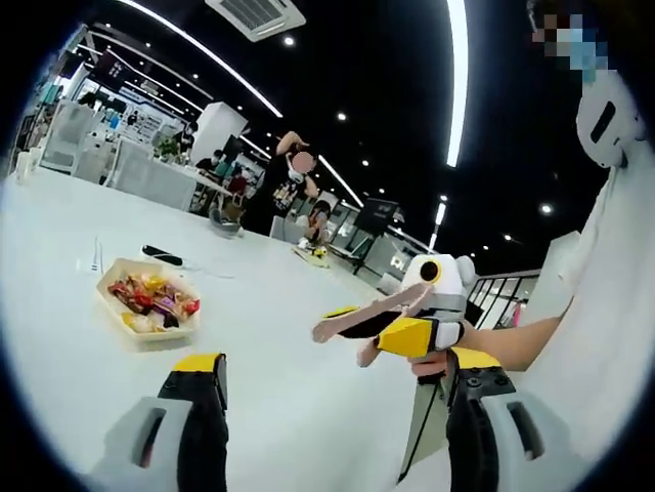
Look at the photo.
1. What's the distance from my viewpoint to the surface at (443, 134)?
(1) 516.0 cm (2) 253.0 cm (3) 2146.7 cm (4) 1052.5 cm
2
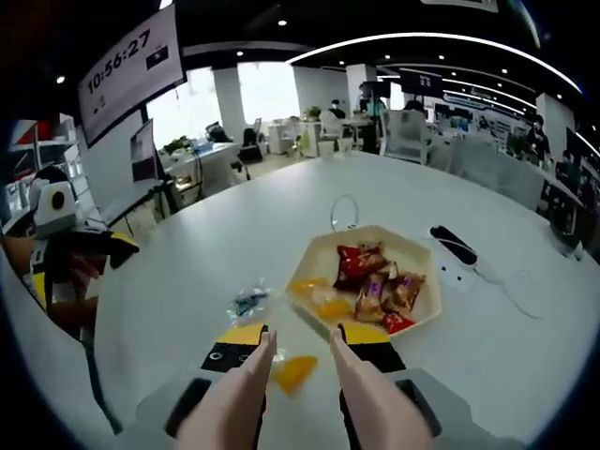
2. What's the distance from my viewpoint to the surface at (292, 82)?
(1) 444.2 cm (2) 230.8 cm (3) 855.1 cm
1
